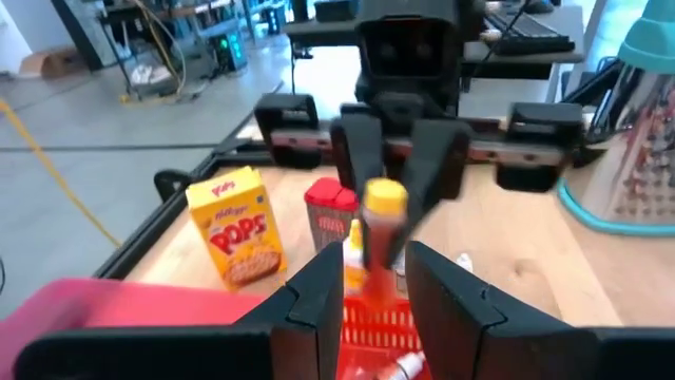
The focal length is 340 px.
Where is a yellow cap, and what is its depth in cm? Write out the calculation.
Position in the image: (385, 198)
Edges: (365, 194), (406, 200)
Size in the image = sqrt((406 - 365)^2 + (200 - 194)^2) = 41 px
Real size ≈ 1.7 cm
Distance from the camera = focal length * real size / size in the image = 340 * 1.7 / 41 = 14.1 cm
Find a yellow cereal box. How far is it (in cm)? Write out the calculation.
Position in the image: (228, 202)
Edges: (204, 239), (274, 216)
Size in the image = sqrt((274 - 204)^2 + (239 - 216)^2) = 74 px
Real size ≈ 7.0 cm
Distance from the camera = focal length * real size / size in the image = 340 * 7.0 / 74 = 32.2 cm
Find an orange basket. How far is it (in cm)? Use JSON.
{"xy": [378, 336], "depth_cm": 29.7}
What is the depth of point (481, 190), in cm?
47.7
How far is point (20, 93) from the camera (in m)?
4.901
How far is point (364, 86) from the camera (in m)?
0.208
